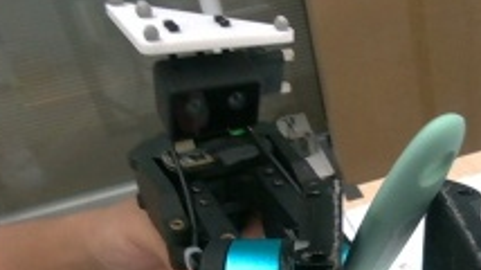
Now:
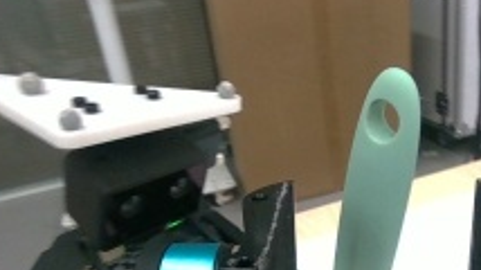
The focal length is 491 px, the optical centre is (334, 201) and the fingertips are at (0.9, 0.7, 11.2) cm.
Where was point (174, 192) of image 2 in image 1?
[232, 103]
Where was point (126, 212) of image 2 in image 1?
[192, 113]
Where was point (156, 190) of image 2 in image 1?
[218, 101]
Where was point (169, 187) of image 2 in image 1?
[227, 98]
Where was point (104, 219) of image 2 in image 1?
[174, 115]
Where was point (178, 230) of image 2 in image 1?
[239, 138]
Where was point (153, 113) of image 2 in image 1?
[219, 35]
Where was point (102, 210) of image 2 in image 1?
[171, 107]
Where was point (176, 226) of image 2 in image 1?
[238, 135]
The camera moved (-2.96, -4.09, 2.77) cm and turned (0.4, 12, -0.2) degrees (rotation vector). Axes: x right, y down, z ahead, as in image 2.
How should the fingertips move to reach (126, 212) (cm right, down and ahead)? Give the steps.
Match in image 1: (192, 113)
Lens distortion: small
Without the rotation = (192, 113) rotated by (-0.4, -12, 0.2) degrees = (72, 108)
Parallax in y = 108 - 212 = -104 px
Pixels from centre = 108 - 201 = -93 px
Depth = (focal length * move down - pixels from centre * move ahead) / parallax = (491 * (-4.09) - (-93) * 2.77) / (-104) = (-2008.19 - (-257.61)) / (-104) = -1750.58 / (-104) = 16.8 cm
Right of the camera = (x - centre x) * depth / focal length = (126 - 334) * 16.8 / 491 = -7.1 cm
Down from the camera = (y - centre y) * depth / focal length = (212 - 201) * 16.8 / 491 = 0.4 cm
From the fingertips = (right, down, depth) - fingertips = (-7.1, 0.4, 16.8) - (0.9, 0.7, 11.2) = (-8.0, -0.3, 5.6) cm
Is that point where the fingertips would close? no
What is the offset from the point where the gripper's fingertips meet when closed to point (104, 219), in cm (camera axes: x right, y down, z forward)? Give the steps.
Match in image 1: (174, 115)
Lens distortion: small
Without the rotation = (174, 115) rotated by (-0.4, -12, 0.2) degrees = (51, 109)
Parallax in y = 109 - 219 = -110 px
Pixels from centre = 109 - 201 = -92 px
Depth = (focal length * move down - pixels from centre * move ahead) / parallax = (491 * (-4.09) - (-92) * 2.77) / (-110) = (-2008.19 - (-254.84)) / (-110) = -1753.35 / (-110) = 15.9 cm
Right of the camera = (x - centre x) * depth / focal length = (104 - 334) * 15.9 / 491 = -7.4 cm
Down from the camera = (y - centre y) * depth / focal length = (219 - 201) * 15.9 / 491 = 0.6 cm
From the fingertips = (right, down, depth) - fingertips = (-7.4, 0.6, 15.9) - (0.9, 0.7, 11.2) = (-8.3, -0.1, 4.7) cm
Is that point where the fingertips would close? no
